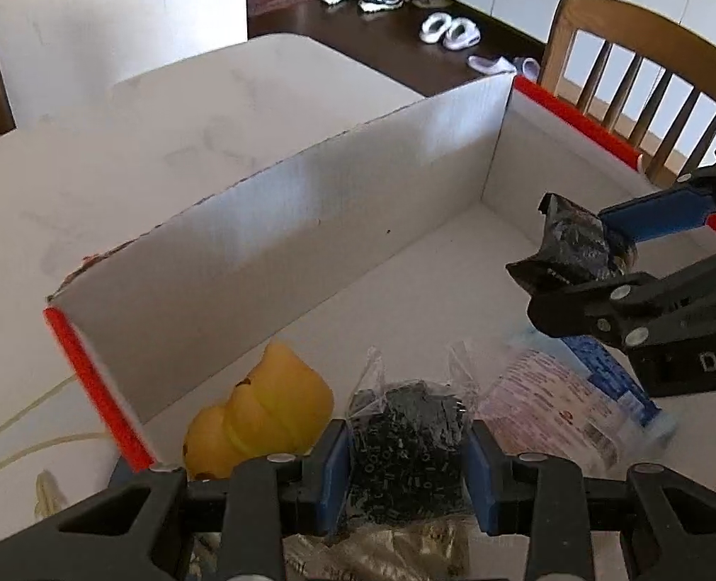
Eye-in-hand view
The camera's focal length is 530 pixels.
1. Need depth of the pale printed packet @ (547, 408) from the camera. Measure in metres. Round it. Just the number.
0.22
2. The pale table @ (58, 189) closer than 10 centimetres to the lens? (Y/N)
N
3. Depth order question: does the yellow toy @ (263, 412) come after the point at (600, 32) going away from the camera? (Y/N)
N
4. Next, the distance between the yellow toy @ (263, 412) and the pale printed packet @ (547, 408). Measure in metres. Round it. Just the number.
0.12
